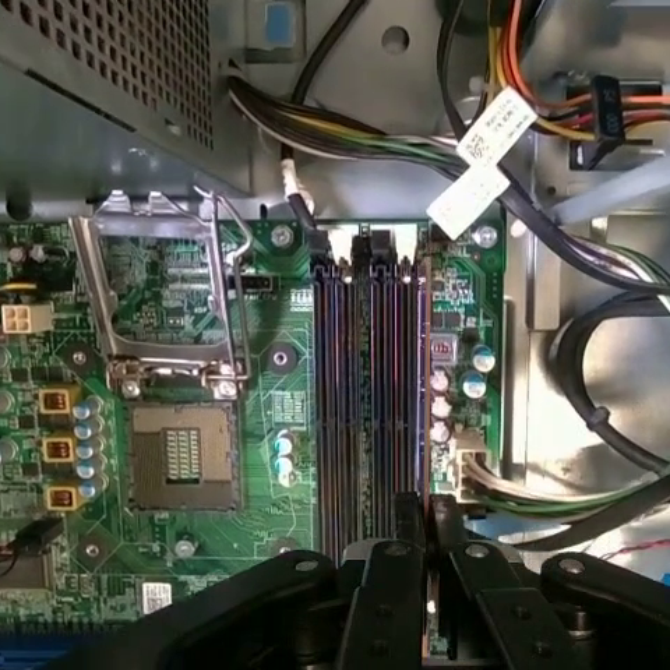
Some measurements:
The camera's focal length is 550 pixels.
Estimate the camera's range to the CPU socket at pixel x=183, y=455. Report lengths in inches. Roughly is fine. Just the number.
8
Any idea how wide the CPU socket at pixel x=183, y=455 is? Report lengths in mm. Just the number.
41
